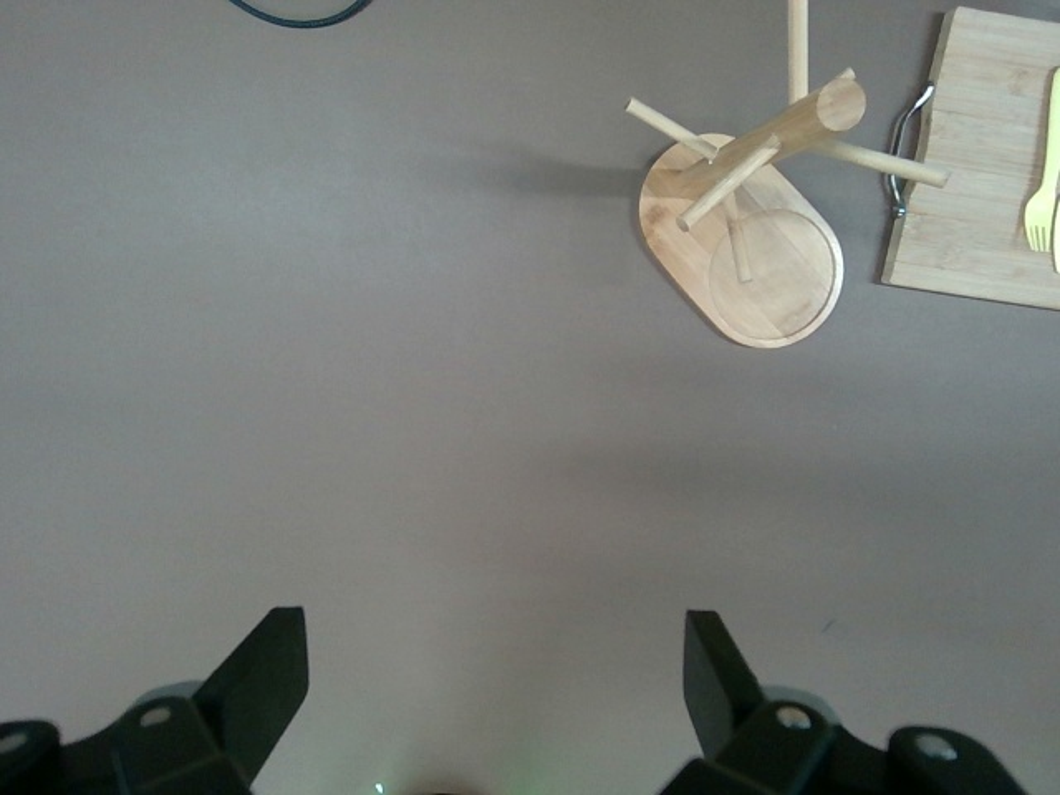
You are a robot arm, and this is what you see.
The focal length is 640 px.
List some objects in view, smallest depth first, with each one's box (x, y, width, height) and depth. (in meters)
wooden cutting board: [883, 8, 177, 302], 0.569 m
wooden mug tree: [626, 0, 323, 348], 0.579 m

